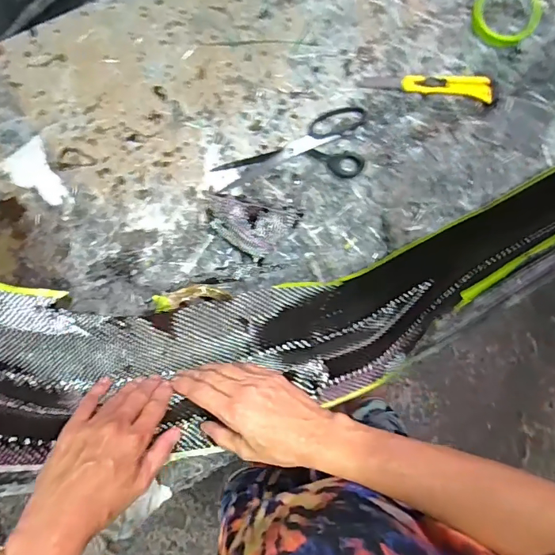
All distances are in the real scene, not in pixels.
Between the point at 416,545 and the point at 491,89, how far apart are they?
24.77 inches

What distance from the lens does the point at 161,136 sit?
25.91 inches

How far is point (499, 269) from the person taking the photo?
620 mm

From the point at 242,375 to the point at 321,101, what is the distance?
0.446m

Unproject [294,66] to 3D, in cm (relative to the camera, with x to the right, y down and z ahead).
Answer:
(2.5, -31.5, 67.7)

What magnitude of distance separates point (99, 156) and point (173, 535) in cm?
117.3

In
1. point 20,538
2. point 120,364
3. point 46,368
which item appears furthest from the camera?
point 120,364

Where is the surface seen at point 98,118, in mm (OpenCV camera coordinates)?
(-257, -228, 647)

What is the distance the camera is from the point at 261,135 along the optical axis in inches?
26.47

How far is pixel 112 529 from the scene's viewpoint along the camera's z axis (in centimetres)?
57.7

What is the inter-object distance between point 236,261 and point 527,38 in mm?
559

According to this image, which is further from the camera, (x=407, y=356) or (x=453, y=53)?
(x=453, y=53)

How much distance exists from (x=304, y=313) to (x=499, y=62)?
514 millimetres

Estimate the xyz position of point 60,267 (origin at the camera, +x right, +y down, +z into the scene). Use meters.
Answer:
(-0.310, -0.014, 0.636)

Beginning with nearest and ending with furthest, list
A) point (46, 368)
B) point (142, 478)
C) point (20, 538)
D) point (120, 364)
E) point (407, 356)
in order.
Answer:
1. point (20, 538)
2. point (142, 478)
3. point (46, 368)
4. point (120, 364)
5. point (407, 356)

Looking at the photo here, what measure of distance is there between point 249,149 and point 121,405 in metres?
0.422

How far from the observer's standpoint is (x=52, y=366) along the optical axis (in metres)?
0.421

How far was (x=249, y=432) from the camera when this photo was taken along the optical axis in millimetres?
398

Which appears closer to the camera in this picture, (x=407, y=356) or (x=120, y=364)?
(x=120, y=364)

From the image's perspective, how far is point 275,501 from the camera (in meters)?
0.488

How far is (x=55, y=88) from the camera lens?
64.4cm

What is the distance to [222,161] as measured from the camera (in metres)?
0.663

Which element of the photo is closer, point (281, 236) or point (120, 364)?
point (120, 364)
